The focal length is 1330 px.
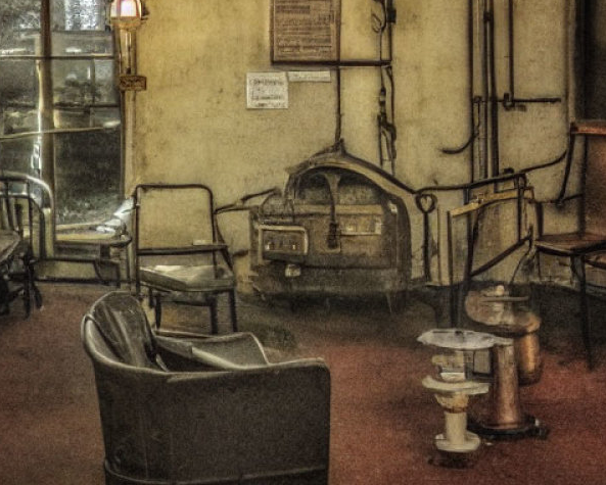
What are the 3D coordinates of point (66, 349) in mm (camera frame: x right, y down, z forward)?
(-1333, 606, 7519)

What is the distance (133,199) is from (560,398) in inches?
125

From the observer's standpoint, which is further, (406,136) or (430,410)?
(406,136)

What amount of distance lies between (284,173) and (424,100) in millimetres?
1005

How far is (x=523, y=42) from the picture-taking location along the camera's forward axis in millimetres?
8215

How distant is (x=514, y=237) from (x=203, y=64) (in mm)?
2257

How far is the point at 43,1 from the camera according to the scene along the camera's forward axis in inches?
346

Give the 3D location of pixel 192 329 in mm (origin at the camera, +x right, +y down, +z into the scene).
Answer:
(-671, 528, 8081)

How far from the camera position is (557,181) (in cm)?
826

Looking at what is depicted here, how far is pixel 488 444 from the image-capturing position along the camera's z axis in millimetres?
5773

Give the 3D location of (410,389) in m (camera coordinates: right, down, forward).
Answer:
(0.54, 0.74, 6.71)

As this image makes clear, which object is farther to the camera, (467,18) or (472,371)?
(467,18)

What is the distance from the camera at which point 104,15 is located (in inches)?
346

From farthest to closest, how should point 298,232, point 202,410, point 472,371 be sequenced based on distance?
1. point 298,232
2. point 472,371
3. point 202,410

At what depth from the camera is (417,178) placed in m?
8.46

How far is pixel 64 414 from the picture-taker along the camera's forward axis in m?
6.30

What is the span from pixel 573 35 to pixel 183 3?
2.45 metres

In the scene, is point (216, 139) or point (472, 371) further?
point (216, 139)

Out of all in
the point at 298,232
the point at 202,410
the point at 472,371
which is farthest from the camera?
the point at 298,232

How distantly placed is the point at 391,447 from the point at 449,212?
7.45 ft

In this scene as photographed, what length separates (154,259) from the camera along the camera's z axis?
28.5 feet

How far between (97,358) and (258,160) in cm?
424

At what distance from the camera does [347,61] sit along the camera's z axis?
27.5ft
